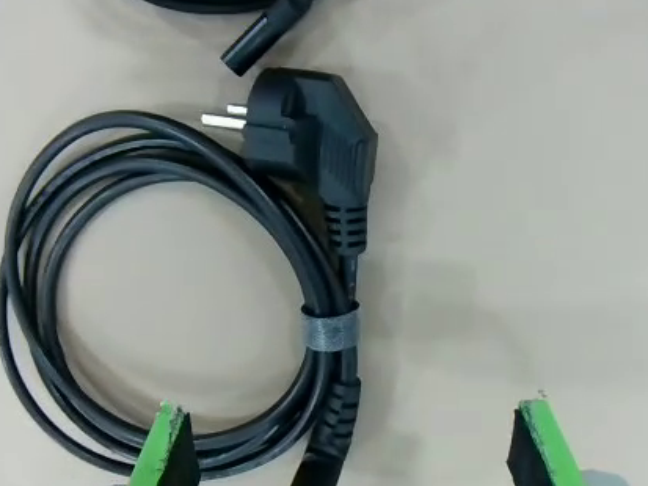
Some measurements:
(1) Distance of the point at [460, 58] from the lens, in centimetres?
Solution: 18.8
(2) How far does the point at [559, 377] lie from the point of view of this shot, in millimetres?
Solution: 203
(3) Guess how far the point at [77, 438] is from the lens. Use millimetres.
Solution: 242
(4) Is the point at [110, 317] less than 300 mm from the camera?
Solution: yes
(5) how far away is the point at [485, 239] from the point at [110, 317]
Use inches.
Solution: 6.1
